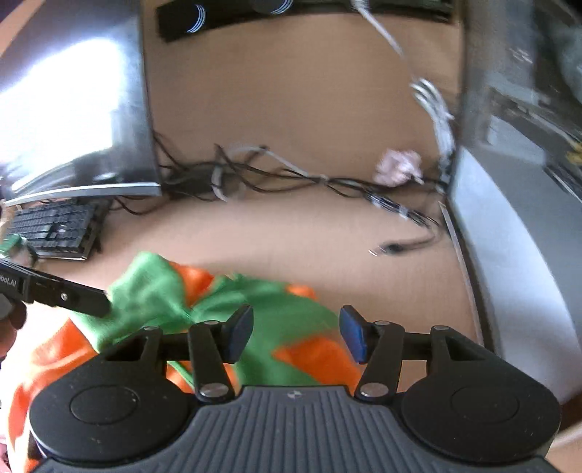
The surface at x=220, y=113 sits 42.2 centimeters from the camera.
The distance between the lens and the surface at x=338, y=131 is 39.7 centimeters.
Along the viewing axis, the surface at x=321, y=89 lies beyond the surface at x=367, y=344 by 27.0 centimeters.
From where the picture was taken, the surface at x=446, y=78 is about 28.8 centimeters away.
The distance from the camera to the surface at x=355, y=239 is 34.2 centimeters.
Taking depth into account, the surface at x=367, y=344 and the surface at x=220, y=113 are 45.1 centimeters apart.
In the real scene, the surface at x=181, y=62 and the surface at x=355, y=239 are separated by 42.0 centimeters, point to point.
